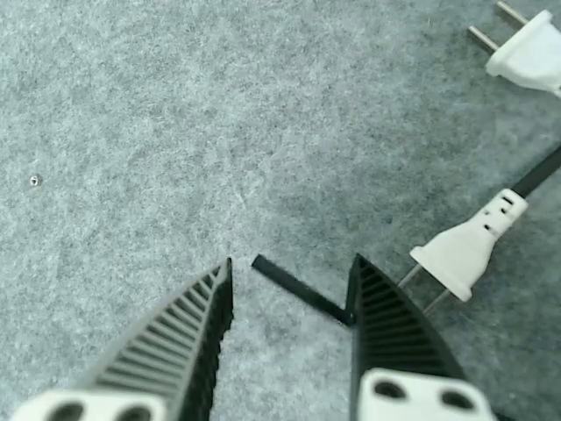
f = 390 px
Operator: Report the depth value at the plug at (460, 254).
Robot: 12.6 centimeters
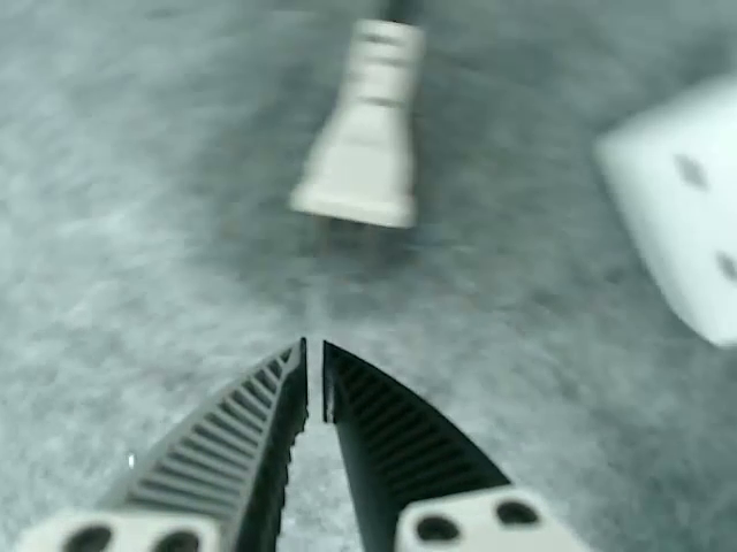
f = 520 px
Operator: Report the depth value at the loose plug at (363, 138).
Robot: 10.3 centimeters
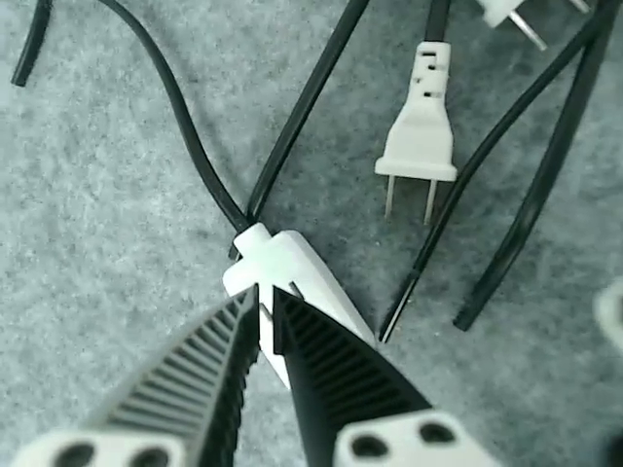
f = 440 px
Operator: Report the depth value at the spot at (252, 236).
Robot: 14.4 centimeters
